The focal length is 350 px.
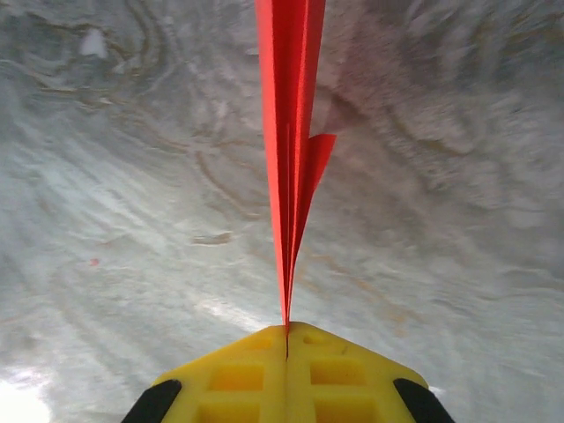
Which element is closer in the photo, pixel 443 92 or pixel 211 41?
pixel 443 92

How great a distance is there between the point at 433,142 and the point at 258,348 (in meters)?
0.12

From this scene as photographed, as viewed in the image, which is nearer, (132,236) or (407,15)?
(407,15)

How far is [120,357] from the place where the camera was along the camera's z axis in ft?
0.72

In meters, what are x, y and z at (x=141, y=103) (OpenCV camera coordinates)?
(-0.086, -0.065, 0.207)

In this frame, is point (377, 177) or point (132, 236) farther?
point (132, 236)

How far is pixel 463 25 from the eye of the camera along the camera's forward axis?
148 mm

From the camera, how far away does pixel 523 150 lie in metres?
0.14

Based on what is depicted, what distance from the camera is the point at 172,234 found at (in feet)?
0.66

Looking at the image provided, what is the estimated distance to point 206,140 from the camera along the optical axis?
193mm

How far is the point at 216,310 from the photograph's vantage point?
19.4cm

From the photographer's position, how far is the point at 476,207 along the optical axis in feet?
0.49

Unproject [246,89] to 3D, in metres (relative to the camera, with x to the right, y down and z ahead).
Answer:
(-0.020, -0.065, 0.183)

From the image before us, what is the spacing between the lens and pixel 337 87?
0.17 meters

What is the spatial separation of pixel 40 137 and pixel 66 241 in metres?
0.07

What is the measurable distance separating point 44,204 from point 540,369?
299 mm

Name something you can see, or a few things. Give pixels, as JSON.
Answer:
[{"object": "red paper", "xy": [289, 133]}]

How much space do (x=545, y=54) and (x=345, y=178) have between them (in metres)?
0.10
